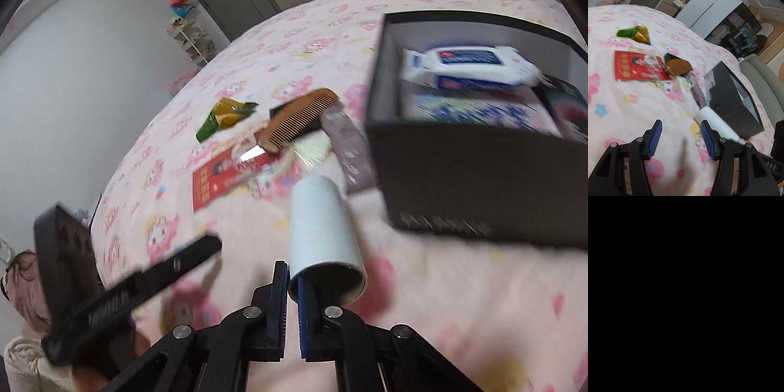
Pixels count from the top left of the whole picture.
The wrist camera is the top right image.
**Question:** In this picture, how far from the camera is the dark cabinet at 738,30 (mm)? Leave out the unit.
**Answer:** 1423

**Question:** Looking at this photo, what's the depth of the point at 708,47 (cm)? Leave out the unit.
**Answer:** 89.9

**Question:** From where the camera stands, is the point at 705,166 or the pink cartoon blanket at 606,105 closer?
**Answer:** pink cartoon blanket at 606,105

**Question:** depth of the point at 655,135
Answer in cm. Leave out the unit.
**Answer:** 9.1

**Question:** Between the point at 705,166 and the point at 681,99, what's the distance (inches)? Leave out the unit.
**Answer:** 6.3

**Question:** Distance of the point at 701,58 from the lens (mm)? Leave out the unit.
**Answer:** 507

